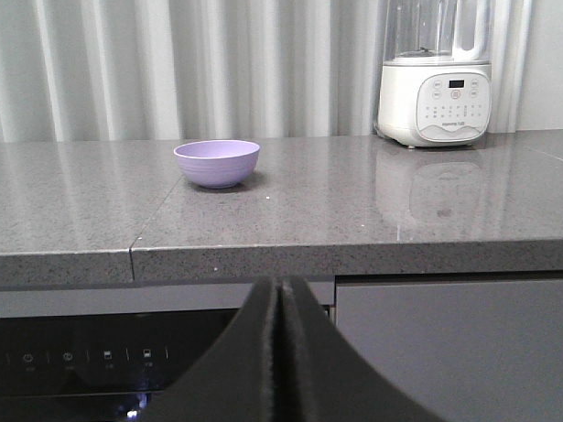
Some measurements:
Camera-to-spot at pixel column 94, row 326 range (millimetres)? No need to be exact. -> 547
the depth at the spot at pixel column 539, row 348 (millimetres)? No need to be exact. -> 575
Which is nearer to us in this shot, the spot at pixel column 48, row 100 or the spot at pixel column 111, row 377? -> spot at pixel column 111, row 377
